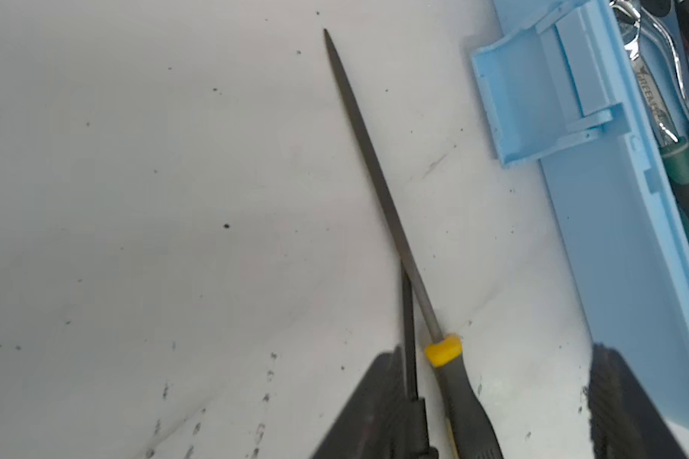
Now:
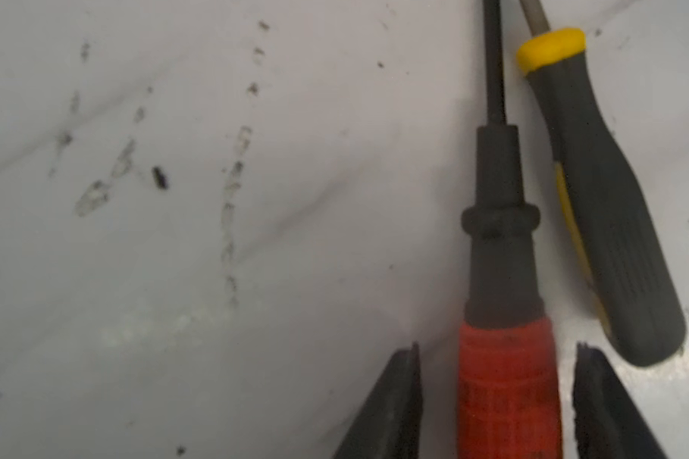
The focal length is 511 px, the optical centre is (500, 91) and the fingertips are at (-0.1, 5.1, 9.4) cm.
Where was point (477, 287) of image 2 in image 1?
out of view
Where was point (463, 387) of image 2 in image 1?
out of view
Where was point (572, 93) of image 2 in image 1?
[455, 379]
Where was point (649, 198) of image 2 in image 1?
[499, 435]
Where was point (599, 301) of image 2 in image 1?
out of view
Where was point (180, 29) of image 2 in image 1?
[223, 367]
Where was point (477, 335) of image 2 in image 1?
out of view
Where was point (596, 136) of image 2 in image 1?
[469, 403]
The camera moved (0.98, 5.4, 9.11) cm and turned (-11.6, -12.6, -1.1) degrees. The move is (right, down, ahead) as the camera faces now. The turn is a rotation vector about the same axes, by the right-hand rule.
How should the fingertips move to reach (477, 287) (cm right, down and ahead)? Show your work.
Same point in image 1: out of view, so can't triangulate
Depth by eye ≈ 9.3 cm
Right of the camera ≈ -0.4 cm
Down from the camera ≈ 3.3 cm
Offset = (right, down, depth) - fingertips = (-0.4, 3.3, 9.3) - (-0.1, 5.1, 9.4) = (-0.3, -1.8, -0.1) cm
Between the fingers? maybe
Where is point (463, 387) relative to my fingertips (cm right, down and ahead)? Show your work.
Same point in image 1: out of view, so can't triangulate
Depth by eye ≈ 9.0 cm
Right of the camera ≈ -0.7 cm
Down from the camera ≈ 4.9 cm
Offset = (right, down, depth) - fingertips = (-0.7, 4.9, 9.0) - (-0.1, 5.1, 9.4) = (-0.6, -0.2, -0.4) cm
Between the fingers? yes
